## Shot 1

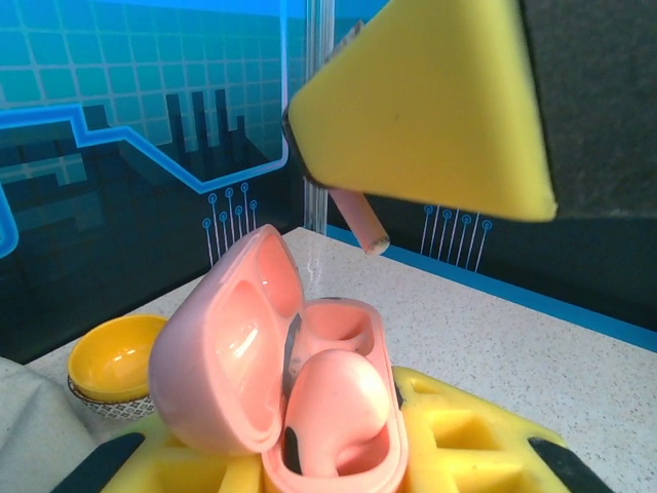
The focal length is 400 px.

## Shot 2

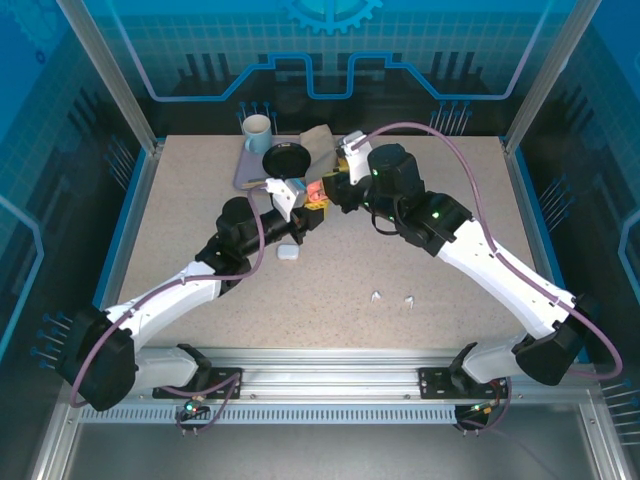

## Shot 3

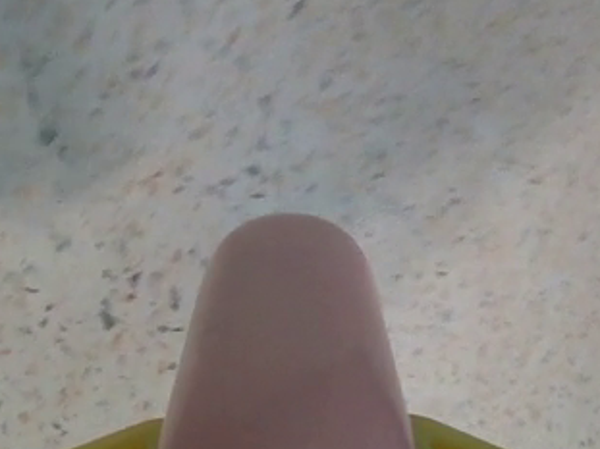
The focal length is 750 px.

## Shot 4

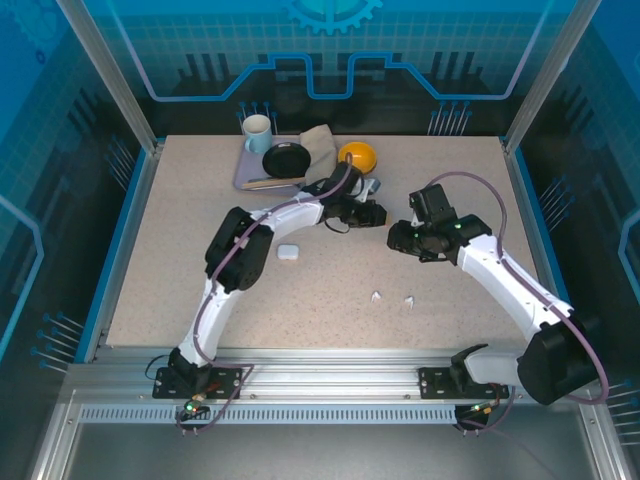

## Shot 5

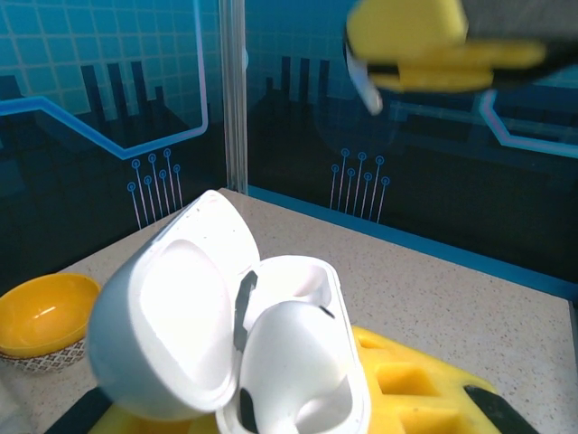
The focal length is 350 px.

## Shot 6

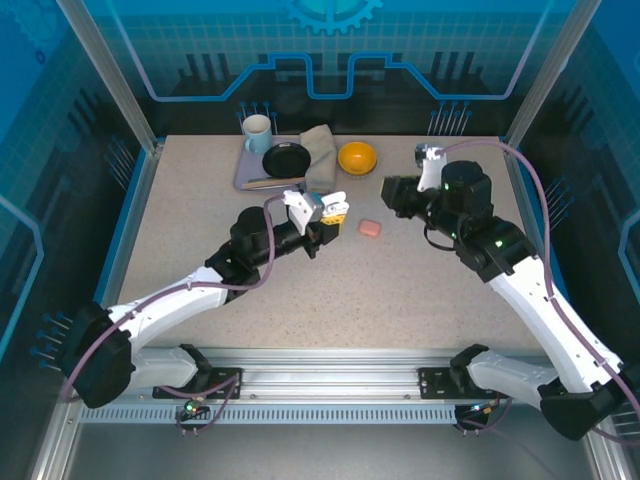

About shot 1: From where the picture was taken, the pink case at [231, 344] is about 0.06 m away.
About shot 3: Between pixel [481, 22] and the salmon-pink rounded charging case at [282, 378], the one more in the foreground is the salmon-pink rounded charging case at [282, 378].
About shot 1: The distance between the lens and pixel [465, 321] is 0.60 m.
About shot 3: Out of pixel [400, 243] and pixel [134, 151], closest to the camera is pixel [134, 151].
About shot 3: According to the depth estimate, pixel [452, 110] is 0.23 m from the camera.
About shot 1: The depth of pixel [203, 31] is 0.57 m.
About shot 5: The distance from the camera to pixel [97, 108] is 0.55 m.
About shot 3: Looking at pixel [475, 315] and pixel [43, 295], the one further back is pixel [475, 315].
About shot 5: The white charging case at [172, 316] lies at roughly 0.05 m from the camera.
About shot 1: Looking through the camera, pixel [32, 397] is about 0.39 m away.
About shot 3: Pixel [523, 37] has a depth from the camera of 0.26 m.
